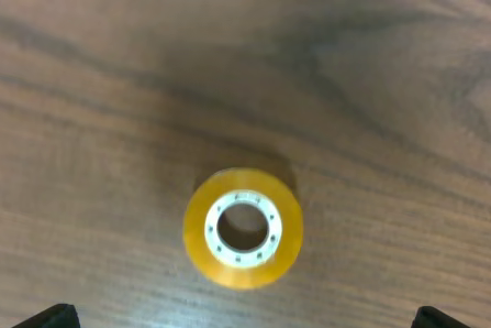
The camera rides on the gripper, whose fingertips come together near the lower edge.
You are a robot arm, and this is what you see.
Projected onto the approach axis, the distance from the fingertips to the yellow tape roll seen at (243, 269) comes to 0.064 metres.
